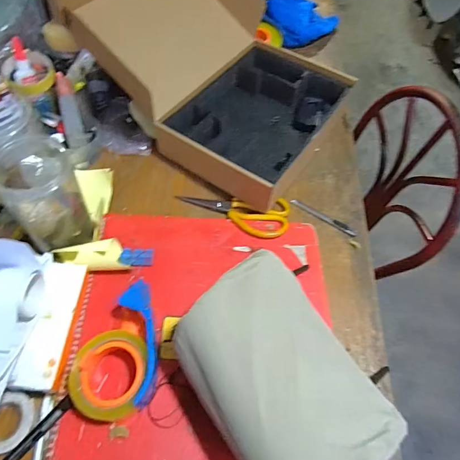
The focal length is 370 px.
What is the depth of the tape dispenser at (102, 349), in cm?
48.7
